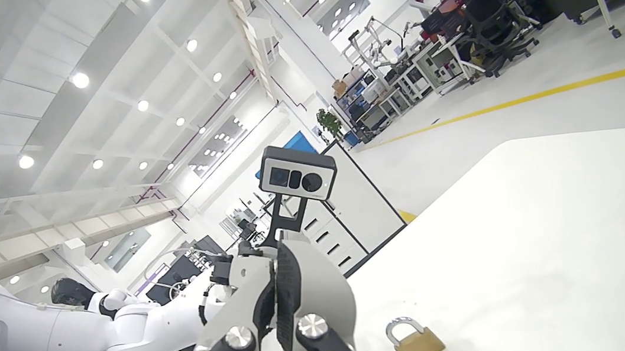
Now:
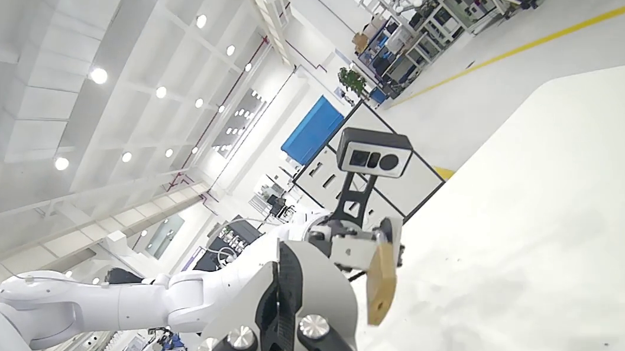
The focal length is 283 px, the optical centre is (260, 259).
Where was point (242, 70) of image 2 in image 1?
[227, 97]
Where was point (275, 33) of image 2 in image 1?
[261, 68]
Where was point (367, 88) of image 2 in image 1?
[342, 131]
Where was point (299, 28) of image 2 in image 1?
[285, 67]
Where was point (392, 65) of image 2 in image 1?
[366, 113]
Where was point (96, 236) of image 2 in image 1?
[52, 242]
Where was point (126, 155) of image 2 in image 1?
[97, 162]
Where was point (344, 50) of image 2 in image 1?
[324, 93]
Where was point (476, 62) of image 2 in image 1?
[441, 120]
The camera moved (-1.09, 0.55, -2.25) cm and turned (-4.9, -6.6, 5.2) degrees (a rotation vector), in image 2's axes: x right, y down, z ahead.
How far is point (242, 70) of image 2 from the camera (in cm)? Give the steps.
Same point in image 1: (227, 97)
Lens distortion: small
With the camera's turn undone = (227, 97) rotated by (4.9, 6.6, -5.2) degrees = (243, 67)
Disparity in y = 67 - 70 = -3 px, too small to triangulate
Depth by eye ~ 603.8 cm
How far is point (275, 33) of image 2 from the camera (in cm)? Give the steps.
Same point in image 1: (261, 68)
Lens distortion: too large to triangulate
Depth by eye ~ 537.0 cm
